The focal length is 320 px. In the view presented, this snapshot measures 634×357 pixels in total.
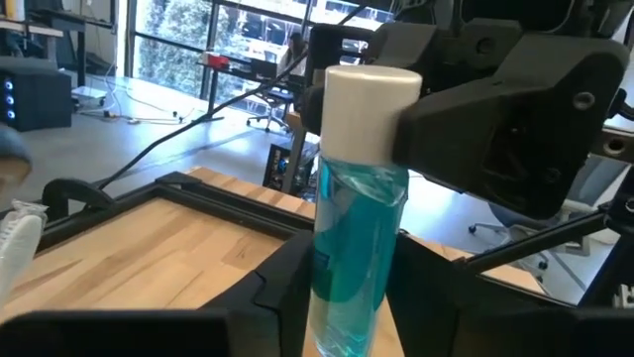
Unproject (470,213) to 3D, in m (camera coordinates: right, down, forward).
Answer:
(1.546, 0.329, 3.271)

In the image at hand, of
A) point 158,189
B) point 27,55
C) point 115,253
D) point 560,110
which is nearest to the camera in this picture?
point 560,110

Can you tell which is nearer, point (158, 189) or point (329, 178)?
point (329, 178)

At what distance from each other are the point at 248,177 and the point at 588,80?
9.010 feet

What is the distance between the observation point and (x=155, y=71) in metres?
4.57

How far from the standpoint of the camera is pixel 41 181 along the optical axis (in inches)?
79.90

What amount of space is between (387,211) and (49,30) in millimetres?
3774

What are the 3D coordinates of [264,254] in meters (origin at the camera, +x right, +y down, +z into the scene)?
(-0.082, 0.110, 0.486)

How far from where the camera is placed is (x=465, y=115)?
7.6 cm

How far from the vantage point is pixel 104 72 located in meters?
4.27

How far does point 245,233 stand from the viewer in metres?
0.53

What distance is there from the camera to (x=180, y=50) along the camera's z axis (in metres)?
4.42

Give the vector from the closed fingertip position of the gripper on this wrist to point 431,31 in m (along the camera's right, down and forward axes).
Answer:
(0.035, -0.079, 0.018)

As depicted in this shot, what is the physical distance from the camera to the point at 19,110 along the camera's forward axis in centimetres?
258.9

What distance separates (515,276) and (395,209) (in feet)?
2.12

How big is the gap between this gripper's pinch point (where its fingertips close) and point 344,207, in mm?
32

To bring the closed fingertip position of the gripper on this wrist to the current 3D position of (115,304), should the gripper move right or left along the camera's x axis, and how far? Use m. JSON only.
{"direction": "left", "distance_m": 0.224}

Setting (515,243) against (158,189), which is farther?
(158,189)

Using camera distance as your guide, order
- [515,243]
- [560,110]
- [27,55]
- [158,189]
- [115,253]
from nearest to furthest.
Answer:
[560,110]
[115,253]
[515,243]
[158,189]
[27,55]

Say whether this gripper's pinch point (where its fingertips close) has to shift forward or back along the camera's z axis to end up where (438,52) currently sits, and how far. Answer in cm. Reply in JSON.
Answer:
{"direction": "forward", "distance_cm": 2.6}

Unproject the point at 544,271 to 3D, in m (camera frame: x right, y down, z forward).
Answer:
(1.778, 0.707, 2.505)

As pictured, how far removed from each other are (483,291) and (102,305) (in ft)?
1.26

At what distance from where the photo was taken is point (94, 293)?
1.122 feet

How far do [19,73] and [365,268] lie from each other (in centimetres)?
351.3

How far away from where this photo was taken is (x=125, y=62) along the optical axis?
4581mm

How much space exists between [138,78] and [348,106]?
5504 mm

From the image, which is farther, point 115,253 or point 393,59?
point 115,253
